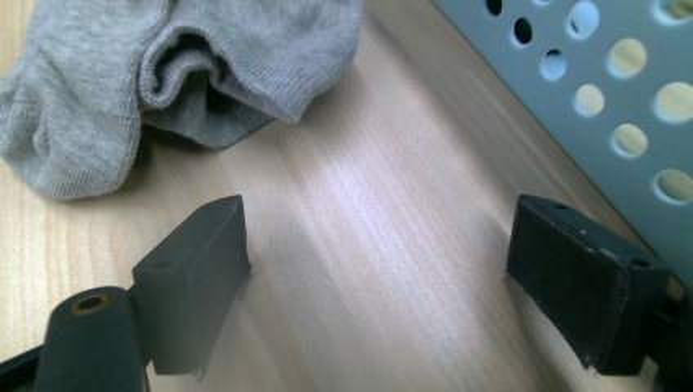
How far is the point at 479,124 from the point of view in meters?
0.123

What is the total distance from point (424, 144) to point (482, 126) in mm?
22

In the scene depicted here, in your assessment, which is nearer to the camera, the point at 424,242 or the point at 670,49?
the point at 670,49

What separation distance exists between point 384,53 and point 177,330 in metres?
0.119

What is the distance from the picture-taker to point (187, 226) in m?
0.075

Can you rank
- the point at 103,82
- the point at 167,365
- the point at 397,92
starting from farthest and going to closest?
1. the point at 397,92
2. the point at 103,82
3. the point at 167,365

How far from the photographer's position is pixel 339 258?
0.104 metres

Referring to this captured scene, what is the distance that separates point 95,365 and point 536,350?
0.097 m

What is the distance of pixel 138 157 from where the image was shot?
4.73 inches

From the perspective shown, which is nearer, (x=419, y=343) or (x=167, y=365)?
(x=167, y=365)

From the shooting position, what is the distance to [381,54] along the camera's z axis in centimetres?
13.8

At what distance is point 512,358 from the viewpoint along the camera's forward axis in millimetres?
92

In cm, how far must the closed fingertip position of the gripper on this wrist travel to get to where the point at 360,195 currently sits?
0.8

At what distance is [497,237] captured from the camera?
0.106m

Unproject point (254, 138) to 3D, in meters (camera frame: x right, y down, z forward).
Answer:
(-0.032, -0.020, 0.123)

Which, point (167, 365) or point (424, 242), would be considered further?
point (424, 242)

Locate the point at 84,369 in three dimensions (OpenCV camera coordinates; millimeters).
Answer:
(-35, 23, 47)

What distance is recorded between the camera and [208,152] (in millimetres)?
121

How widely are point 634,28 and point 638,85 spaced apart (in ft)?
0.044

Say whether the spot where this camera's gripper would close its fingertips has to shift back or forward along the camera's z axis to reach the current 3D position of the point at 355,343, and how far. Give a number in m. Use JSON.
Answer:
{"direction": "back", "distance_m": 0.018}

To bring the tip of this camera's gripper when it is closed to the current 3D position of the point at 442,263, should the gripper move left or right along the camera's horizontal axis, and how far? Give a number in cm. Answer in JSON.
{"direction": "right", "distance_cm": 1.9}

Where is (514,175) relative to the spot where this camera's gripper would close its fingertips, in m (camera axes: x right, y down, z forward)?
(0.045, -0.013, 0.002)

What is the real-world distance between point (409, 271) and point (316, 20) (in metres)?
0.089

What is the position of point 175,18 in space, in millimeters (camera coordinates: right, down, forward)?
(-46, -48, 96)

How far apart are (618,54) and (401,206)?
0.069m

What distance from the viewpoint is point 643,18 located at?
0.078m

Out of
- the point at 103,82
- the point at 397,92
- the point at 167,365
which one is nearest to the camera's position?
the point at 167,365
